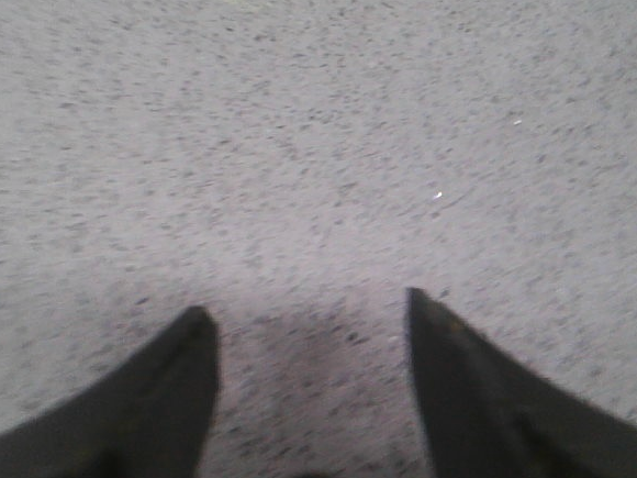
Q1. Would you say the spot at column 459, row 14 is behind the spot at column 192, row 217, depth-wise, from the camera's view?
A1. yes

Q2. How far would I have to move to get from the spot at column 268, row 345 to the spot at column 207, row 455 in a straight line?
A2. I get 4.1 cm.

Q3. The spot at column 268, row 345 is it farther from camera than the spot at column 112, row 80?
A3. no

Q4. please estimate depth for the spot at column 207, row 455
A4. Roughly 18.3 cm.

Q5. Identify the one closer to the camera: the spot at column 602, row 310 or the spot at column 471, row 411.
A5. The spot at column 471, row 411 is closer.

Q6. How far from the spot at column 192, row 217 is the spot at column 602, row 310?
A6. Somewhere around 16.6 cm.

